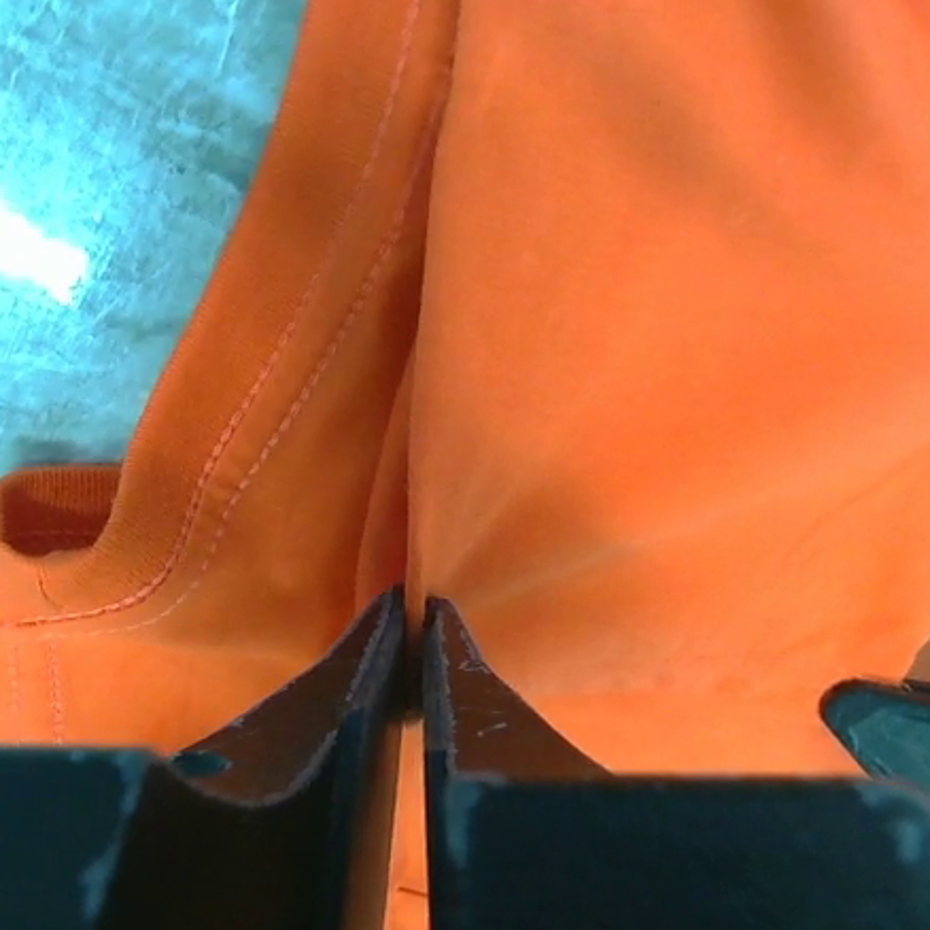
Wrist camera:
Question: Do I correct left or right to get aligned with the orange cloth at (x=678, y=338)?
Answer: right

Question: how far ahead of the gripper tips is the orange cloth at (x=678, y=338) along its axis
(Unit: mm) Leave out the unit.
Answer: 54

